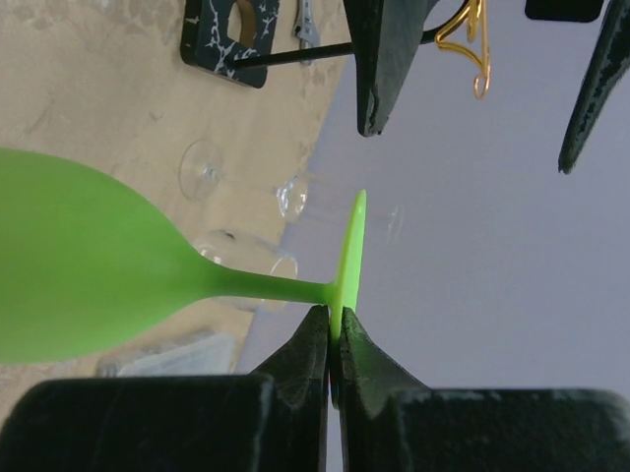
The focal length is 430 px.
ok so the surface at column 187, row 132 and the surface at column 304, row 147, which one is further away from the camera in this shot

The surface at column 304, row 147, I'd say.

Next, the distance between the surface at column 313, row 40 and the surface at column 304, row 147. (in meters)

About 0.177 m apart.

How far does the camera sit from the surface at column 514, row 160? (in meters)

0.673 m from the camera.

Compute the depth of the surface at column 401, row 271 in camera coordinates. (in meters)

About 0.692 m from the camera.

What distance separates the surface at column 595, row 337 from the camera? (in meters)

About 0.577 m from the camera.

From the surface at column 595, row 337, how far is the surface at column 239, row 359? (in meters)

My estimate is 0.556 m.

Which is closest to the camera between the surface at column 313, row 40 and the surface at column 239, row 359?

Pretty sure it's the surface at column 313, row 40.

